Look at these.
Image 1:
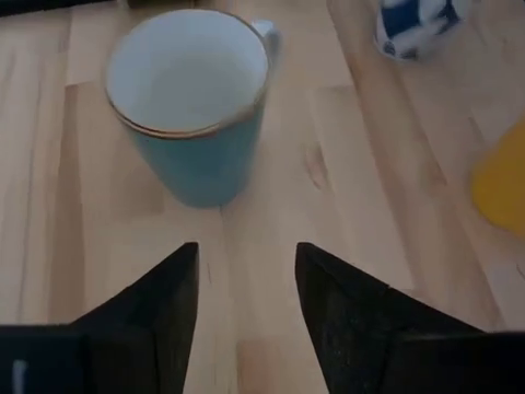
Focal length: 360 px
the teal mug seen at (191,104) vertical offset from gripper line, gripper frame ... up: 4cm
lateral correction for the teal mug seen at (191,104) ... left
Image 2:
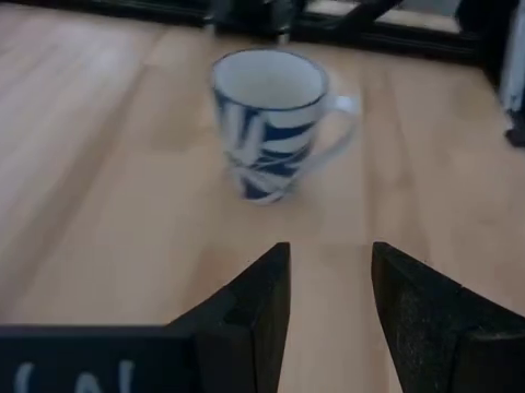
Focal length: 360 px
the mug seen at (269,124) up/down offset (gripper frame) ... up: 2cm
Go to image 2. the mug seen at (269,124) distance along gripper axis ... 15cm
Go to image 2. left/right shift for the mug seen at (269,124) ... left: 3cm
